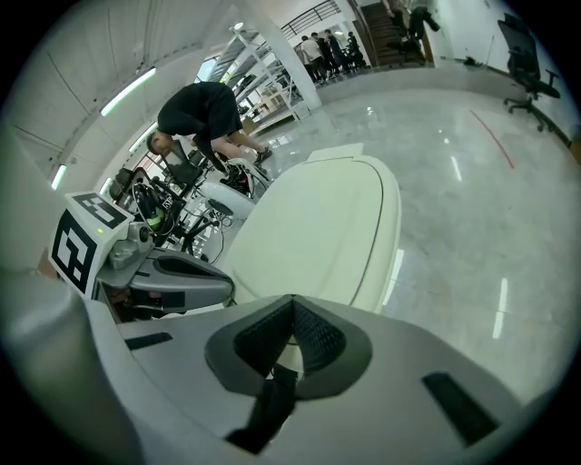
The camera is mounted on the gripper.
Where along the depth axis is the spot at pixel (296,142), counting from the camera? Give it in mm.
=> 1405 mm
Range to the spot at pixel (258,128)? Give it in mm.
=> 2669 mm
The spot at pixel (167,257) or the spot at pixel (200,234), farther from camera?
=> the spot at pixel (200,234)
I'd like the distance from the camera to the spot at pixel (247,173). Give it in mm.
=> 765 mm
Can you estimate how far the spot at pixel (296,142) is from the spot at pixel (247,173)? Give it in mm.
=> 975 mm
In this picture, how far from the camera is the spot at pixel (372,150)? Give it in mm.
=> 716 mm
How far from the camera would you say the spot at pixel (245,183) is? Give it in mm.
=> 832 mm
